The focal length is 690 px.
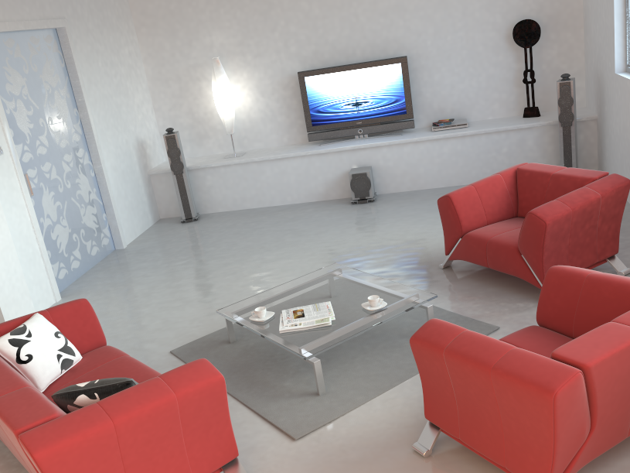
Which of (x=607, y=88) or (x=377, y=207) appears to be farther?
(x=377, y=207)

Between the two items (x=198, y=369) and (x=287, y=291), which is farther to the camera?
(x=287, y=291)

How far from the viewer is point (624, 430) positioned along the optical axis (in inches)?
119

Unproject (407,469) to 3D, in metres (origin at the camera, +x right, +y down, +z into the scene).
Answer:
(0.46, 1.15, 3.36)

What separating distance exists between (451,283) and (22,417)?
3480 mm

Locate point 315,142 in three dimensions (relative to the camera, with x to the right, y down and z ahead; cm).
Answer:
(0, -123, 902)

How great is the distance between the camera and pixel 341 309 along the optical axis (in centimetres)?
463

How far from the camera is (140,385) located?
3.16m

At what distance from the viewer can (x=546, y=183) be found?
5436 mm

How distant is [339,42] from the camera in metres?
8.60

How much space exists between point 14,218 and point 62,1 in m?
2.59

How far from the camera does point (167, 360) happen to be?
16.4ft

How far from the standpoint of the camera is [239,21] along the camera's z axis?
8.72m

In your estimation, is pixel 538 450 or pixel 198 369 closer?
pixel 538 450

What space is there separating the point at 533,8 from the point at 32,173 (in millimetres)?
5860

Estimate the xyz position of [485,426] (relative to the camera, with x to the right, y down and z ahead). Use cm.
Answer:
(77, 86, 308)

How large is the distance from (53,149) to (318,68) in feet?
11.3

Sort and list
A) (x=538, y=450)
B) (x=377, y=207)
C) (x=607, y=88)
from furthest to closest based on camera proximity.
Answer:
(x=377, y=207) > (x=607, y=88) > (x=538, y=450)

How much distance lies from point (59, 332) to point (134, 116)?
4.95 metres

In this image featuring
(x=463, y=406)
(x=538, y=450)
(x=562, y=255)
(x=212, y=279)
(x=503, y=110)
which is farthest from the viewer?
(x=503, y=110)

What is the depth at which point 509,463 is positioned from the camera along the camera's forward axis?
9.82 feet

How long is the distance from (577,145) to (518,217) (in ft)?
8.27

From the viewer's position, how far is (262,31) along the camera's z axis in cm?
871
